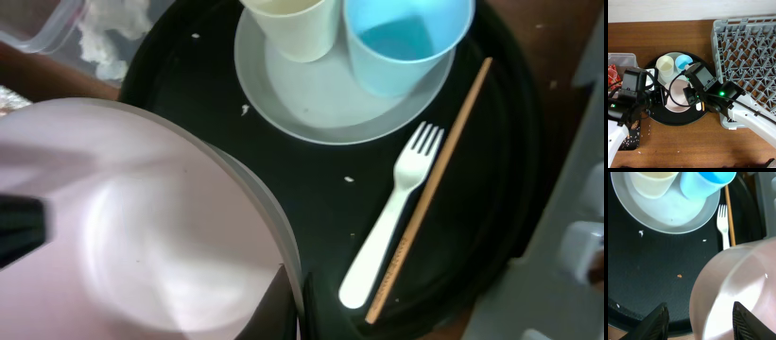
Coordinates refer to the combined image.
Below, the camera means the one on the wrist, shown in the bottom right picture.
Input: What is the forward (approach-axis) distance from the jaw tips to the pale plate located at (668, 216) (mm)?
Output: 204mm.
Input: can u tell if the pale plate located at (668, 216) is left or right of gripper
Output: Left.
